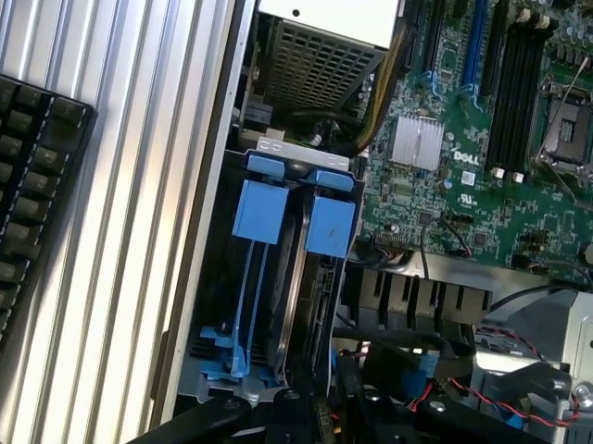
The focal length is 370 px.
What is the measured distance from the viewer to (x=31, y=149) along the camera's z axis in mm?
257

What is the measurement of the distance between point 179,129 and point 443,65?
9.42 inches

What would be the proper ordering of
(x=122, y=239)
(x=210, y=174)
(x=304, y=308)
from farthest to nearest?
(x=122, y=239), (x=304, y=308), (x=210, y=174)

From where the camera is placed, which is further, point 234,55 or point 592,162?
point 592,162

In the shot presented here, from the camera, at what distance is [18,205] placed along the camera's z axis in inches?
10.01

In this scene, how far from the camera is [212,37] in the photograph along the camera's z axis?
12.27 inches

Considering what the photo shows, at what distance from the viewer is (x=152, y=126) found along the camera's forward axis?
0.997 feet

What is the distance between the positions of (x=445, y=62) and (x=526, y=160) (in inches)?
4.67

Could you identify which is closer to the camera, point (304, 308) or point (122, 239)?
point (304, 308)

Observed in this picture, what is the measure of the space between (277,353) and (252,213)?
70 mm

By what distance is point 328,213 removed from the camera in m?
0.168

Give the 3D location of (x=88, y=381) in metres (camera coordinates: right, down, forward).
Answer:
(-0.173, 0.129, 0.300)

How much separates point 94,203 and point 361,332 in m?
0.234

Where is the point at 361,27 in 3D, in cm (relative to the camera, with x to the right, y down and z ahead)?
(2.9, -8.9, 16.1)

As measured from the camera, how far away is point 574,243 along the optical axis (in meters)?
0.347

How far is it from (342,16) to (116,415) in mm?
340

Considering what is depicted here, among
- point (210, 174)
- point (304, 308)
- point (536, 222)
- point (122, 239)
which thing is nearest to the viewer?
point (210, 174)

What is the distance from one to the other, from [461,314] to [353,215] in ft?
0.432

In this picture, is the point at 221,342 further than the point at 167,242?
No

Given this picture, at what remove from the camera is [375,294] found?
237 mm

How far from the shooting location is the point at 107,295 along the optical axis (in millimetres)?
300

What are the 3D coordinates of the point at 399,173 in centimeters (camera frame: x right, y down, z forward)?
(9.0, -4.6, 31.6)

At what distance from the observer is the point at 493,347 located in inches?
10.27
